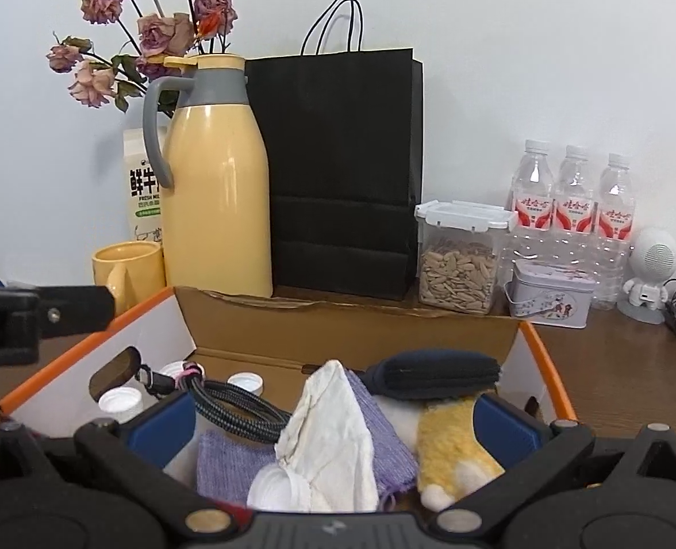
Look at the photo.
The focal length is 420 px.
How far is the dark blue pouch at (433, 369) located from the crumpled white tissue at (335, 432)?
6.5 cm
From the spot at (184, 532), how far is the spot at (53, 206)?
112.2 cm
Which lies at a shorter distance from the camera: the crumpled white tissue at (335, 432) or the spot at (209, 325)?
The crumpled white tissue at (335, 432)
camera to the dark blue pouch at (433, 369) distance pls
23.2 cm
